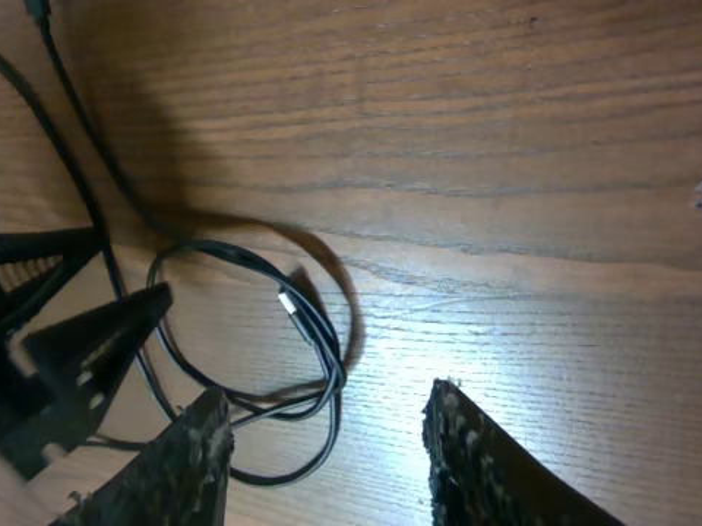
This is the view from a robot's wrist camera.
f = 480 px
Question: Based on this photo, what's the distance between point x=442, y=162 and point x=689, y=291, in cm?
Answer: Looks like 11.0 centimeters.

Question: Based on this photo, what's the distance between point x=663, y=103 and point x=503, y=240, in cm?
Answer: Looks like 7.5 centimeters.

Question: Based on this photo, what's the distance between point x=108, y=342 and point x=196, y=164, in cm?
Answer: Looks like 10.3 centimeters.

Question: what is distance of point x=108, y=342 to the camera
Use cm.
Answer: 22.2 centimeters.

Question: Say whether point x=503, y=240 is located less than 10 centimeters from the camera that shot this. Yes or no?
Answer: no

